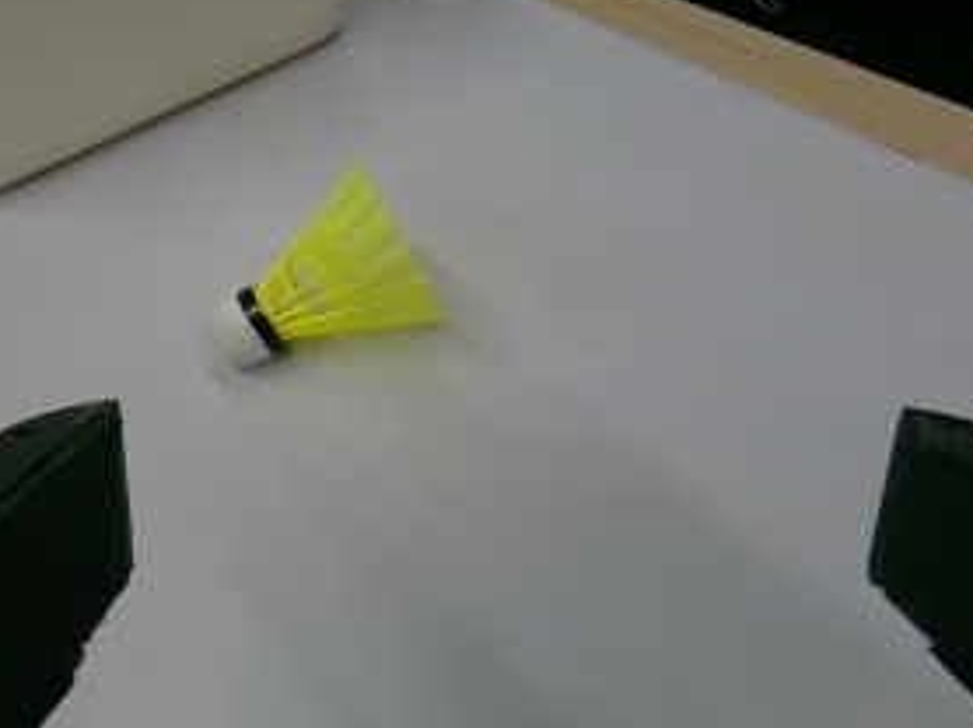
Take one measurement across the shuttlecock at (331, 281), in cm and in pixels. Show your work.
True size ~ 7.7 cm
Endpoints: (219, 348), (403, 240)
Apparent size = sqrt((403 - 219)**2 + (348 - 240)**2) = 213 px
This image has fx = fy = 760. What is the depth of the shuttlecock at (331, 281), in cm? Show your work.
Depth = focal length * true size / apparent size = 760 * 7.7 / 213 = 27.5 cm
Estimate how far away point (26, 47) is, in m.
0.324
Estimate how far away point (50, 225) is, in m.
0.346
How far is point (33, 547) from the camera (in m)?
0.070
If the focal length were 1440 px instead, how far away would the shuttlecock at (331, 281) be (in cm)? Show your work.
Depth = focal length * true size / apparent size = 1440 * 7.7 / 213 = 52.1 cm
